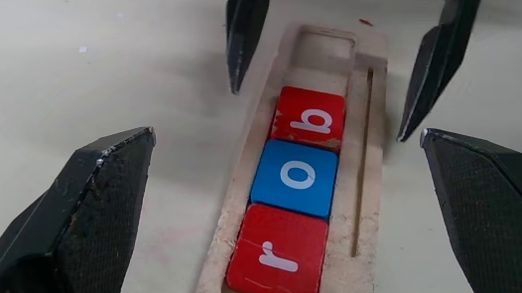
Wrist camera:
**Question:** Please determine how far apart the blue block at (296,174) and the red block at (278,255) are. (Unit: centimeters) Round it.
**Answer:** ~3 centimeters

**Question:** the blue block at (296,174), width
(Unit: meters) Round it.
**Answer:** ~0.03 meters

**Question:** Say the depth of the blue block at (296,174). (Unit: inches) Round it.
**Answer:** ~6 inches

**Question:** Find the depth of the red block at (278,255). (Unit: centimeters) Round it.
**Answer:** ~14 centimeters

